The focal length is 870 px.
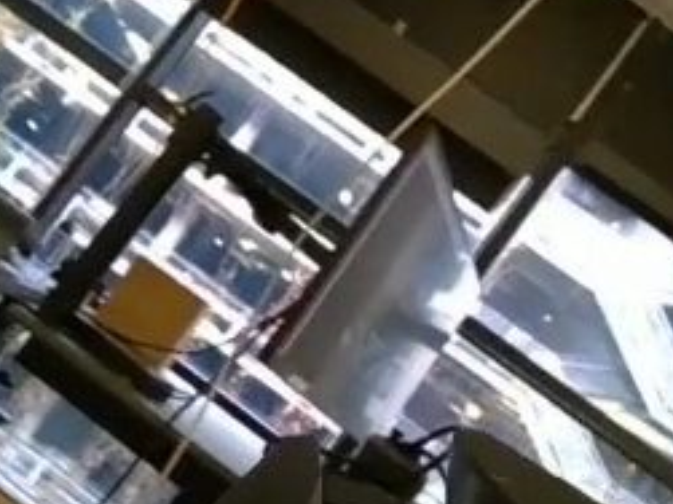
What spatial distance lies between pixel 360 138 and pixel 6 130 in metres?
1.425

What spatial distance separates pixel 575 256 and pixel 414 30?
1079 millimetres

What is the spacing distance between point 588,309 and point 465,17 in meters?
1.233

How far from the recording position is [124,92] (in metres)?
3.513

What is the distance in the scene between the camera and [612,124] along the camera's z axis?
3438mm

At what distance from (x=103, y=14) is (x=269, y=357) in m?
2.883

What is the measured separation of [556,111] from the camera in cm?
344.7

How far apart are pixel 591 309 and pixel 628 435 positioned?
504 millimetres

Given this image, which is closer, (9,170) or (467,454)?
(467,454)

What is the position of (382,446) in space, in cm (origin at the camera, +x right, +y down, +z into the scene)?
(3.6, 15.7, 69.4)

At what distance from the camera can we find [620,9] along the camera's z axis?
350.2cm

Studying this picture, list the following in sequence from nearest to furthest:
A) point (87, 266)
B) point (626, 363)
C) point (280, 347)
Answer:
point (280, 347), point (87, 266), point (626, 363)

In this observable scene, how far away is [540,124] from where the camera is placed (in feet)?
11.282

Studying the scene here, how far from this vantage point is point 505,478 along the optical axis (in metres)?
0.090

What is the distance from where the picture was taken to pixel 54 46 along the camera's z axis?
354.3 centimetres

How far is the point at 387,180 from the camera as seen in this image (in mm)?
1105

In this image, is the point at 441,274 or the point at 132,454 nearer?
the point at 132,454

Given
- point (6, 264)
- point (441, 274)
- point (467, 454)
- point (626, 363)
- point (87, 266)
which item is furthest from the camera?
point (626, 363)

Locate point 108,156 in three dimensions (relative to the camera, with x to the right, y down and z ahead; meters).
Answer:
(-0.919, -0.379, 3.488)

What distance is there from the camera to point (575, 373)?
3393 millimetres

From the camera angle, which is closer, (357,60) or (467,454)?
(467,454)

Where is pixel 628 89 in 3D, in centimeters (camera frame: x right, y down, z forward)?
(111.5, -61.5, 345.0)

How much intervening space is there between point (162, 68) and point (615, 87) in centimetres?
177.9
